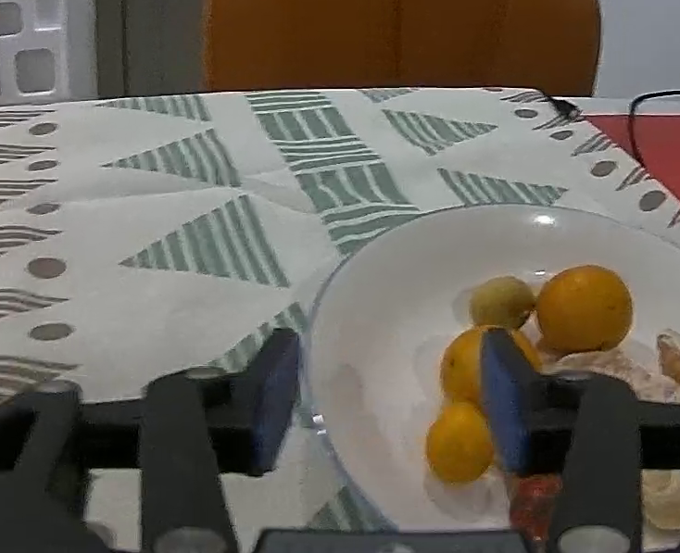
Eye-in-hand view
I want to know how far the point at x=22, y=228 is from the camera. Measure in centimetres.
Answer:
32.2 cm
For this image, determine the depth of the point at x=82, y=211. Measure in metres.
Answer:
0.339 m
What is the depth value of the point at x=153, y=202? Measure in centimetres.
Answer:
35.2 cm
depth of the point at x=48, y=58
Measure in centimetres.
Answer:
149.0 cm
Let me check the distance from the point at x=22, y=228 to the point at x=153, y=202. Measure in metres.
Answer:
0.071 m
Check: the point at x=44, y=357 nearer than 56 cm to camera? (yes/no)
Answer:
Yes
